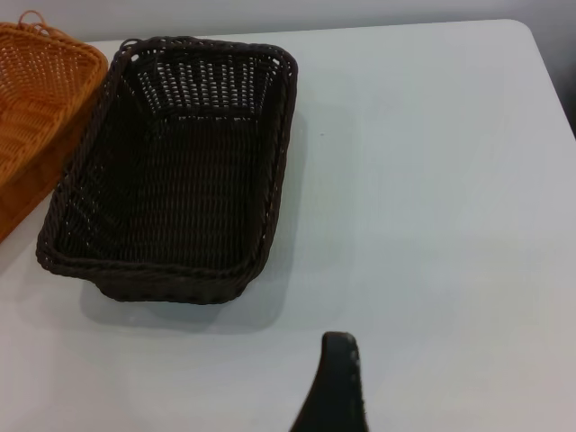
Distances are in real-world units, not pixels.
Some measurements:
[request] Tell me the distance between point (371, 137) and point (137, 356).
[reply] 0.350 m.
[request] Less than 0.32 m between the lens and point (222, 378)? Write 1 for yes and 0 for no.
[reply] 0
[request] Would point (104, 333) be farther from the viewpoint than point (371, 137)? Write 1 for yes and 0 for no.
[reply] 0
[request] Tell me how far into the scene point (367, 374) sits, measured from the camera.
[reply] 0.479 m.
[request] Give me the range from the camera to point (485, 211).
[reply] 0.566 m.
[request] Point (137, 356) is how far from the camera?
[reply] 0.504 m.
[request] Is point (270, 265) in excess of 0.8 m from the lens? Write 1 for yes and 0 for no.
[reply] 0
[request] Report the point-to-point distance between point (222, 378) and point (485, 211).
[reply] 0.312 m.
